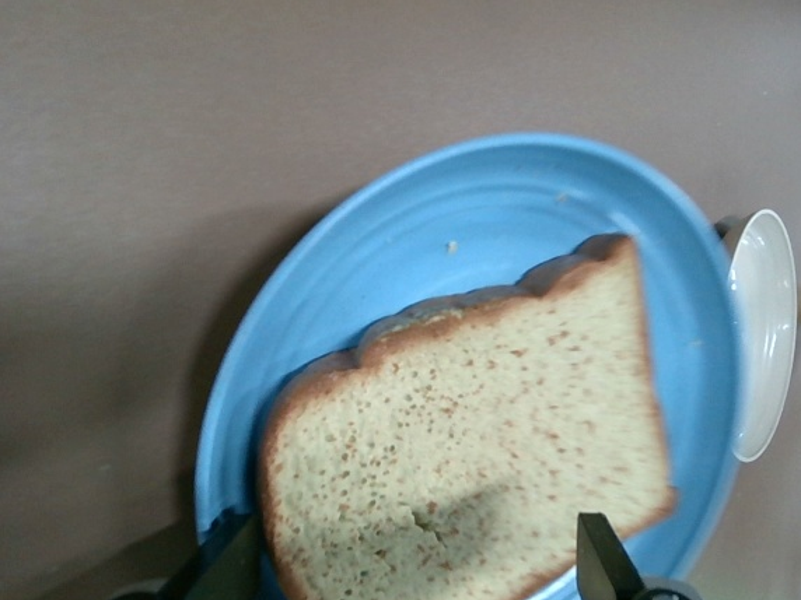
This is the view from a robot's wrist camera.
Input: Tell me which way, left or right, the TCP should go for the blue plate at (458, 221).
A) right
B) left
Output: A)
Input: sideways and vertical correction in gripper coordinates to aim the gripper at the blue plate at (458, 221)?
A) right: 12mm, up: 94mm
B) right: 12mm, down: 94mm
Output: A)
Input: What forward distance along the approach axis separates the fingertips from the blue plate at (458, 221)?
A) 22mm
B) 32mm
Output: B)
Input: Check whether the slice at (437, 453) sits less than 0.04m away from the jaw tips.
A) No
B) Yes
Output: B)
